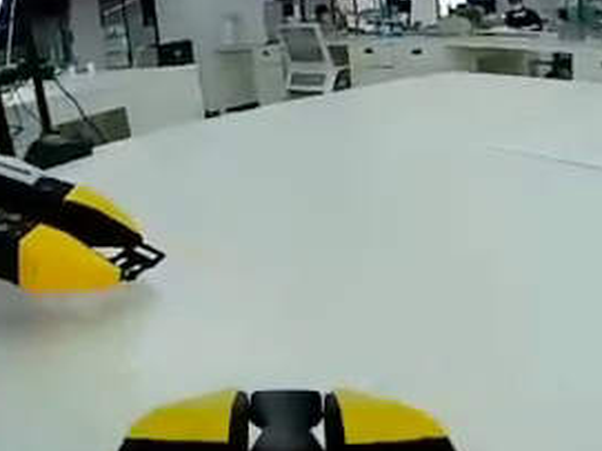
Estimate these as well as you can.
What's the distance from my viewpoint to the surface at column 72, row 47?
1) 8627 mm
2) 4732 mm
2
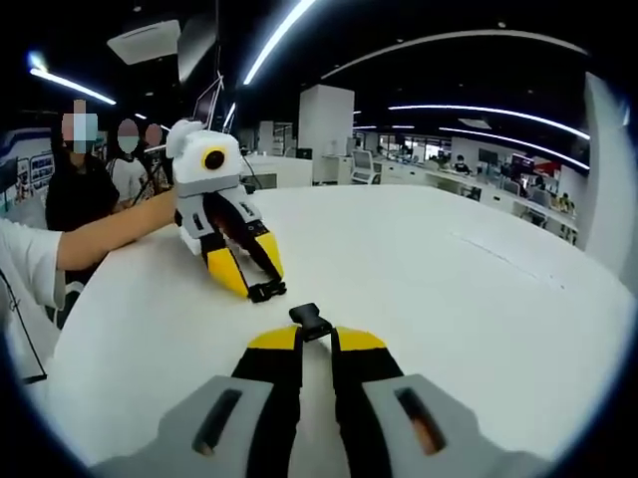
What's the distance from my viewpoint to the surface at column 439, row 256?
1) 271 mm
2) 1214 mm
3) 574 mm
1
